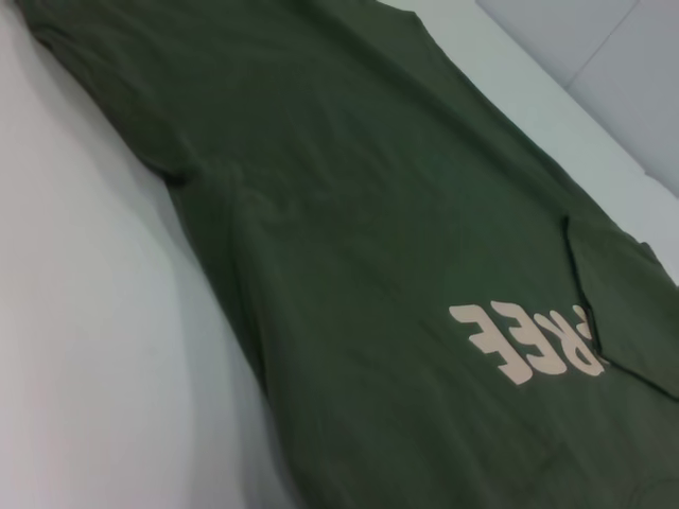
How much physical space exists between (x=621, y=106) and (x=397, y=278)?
746 millimetres

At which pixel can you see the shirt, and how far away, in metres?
(350, 232), 0.365 metres

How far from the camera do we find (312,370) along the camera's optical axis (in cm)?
25.4

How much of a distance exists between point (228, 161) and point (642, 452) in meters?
0.280

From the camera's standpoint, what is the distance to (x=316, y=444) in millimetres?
229

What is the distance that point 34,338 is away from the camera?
21.7 centimetres

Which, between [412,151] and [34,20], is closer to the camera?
[34,20]

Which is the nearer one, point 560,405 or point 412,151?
point 560,405

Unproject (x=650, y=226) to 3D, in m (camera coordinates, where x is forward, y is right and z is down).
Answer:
(0.713, 0.348, -0.036)

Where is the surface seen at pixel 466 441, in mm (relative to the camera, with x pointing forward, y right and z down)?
(287, 59, 81)

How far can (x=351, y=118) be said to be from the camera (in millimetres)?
482

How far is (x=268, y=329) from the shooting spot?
0.254m

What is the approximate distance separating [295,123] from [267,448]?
0.813ft

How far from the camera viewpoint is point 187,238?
0.291m

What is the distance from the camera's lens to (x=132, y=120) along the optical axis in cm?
30.4

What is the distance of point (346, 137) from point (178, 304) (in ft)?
0.753

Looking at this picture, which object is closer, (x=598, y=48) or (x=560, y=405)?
(x=560, y=405)

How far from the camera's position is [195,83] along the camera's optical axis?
0.395 meters
